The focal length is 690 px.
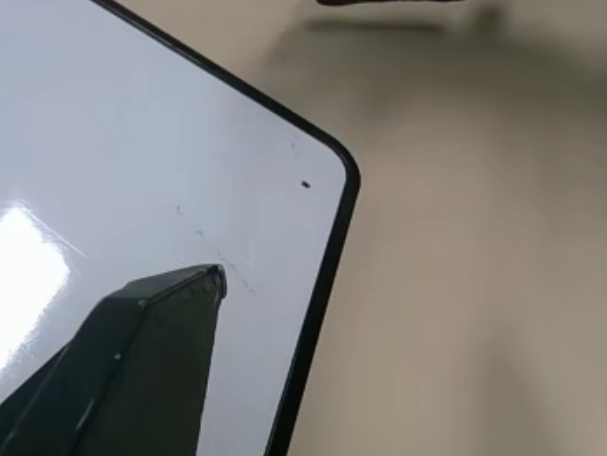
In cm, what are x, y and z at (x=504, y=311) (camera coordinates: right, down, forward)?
(5.4, 2.3, 17.9)

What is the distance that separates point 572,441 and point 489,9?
194mm

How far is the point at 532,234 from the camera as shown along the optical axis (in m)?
0.197

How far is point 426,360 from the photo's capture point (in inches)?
6.78

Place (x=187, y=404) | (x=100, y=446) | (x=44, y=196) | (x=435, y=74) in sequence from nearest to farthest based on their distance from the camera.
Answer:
(x=100, y=446) < (x=187, y=404) < (x=44, y=196) < (x=435, y=74)

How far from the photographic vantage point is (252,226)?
15.2 centimetres

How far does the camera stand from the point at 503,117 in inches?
9.36

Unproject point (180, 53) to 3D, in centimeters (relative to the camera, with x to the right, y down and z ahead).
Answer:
(-2.7, -3.9, 15.8)

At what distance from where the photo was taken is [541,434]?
15.3cm

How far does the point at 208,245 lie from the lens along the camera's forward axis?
0.145 m

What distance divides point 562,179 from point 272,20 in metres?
0.144

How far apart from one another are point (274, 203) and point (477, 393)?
0.221 ft

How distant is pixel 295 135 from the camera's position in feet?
0.546

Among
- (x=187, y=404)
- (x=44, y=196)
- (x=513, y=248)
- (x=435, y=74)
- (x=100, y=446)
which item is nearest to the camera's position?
(x=100, y=446)

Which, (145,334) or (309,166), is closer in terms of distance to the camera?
(145,334)

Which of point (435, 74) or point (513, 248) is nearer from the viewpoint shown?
point (513, 248)

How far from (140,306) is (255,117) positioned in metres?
0.092

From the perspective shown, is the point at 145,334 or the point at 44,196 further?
the point at 44,196

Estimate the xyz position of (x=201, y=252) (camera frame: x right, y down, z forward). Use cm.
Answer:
(-2.0, 0.5, 14.4)

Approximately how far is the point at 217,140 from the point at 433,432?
84 millimetres

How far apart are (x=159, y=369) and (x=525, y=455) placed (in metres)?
0.104

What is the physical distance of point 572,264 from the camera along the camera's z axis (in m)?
0.187

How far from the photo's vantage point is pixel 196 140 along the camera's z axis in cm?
15.3
